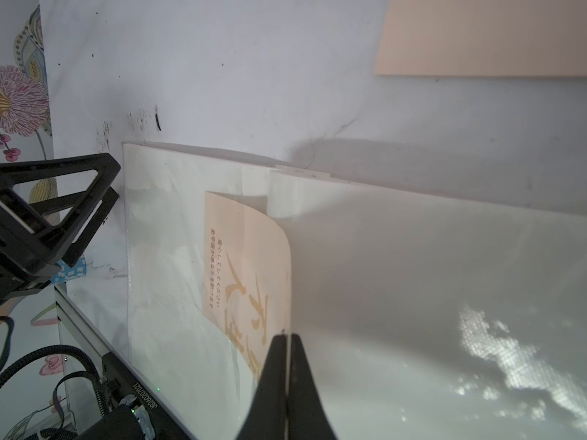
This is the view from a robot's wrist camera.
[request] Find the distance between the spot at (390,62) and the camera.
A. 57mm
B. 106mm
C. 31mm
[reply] B
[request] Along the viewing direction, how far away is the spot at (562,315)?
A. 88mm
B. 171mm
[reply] A
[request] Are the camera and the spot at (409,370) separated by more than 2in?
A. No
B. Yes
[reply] B
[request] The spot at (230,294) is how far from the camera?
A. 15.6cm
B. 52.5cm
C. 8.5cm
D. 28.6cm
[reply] A
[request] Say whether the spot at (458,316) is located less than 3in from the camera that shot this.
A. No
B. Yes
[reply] A
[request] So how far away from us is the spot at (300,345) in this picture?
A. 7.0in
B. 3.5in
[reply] B
